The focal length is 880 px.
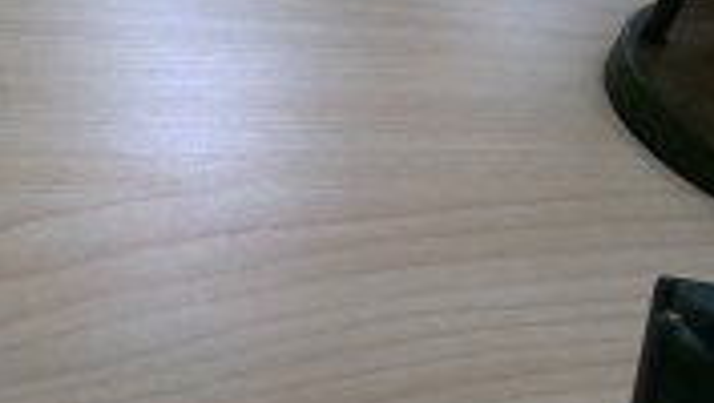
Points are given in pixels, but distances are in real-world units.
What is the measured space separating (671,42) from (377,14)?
82mm

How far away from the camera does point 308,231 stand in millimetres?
188

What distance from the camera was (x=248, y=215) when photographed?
186mm

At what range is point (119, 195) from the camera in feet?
0.59

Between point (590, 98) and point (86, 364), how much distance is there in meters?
0.17

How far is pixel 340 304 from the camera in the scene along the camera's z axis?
0.568 feet

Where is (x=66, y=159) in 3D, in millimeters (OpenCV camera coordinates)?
(-63, -10, 184)

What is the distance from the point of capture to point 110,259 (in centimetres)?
16.4

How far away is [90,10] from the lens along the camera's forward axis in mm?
234

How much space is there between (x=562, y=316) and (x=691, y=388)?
0.10m

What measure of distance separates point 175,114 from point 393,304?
2.80 inches

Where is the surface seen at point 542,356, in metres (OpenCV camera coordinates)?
(0.035, 0.030, 0.178)

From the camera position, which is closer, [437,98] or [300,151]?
[300,151]

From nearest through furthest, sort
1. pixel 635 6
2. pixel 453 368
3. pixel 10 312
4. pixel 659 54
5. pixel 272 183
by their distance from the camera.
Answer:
pixel 10 312 → pixel 453 368 → pixel 272 183 → pixel 659 54 → pixel 635 6

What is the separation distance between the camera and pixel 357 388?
157 mm

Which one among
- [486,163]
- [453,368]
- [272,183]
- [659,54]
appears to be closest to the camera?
[453,368]

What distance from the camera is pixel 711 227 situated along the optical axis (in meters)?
0.23

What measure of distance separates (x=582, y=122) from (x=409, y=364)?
11.1 centimetres

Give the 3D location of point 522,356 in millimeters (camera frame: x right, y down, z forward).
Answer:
(31, 30, 176)

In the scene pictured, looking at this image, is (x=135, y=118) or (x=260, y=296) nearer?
(x=260, y=296)

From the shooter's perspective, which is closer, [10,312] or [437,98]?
[10,312]

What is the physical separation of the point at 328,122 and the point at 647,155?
8.5 centimetres

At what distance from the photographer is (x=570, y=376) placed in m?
0.18
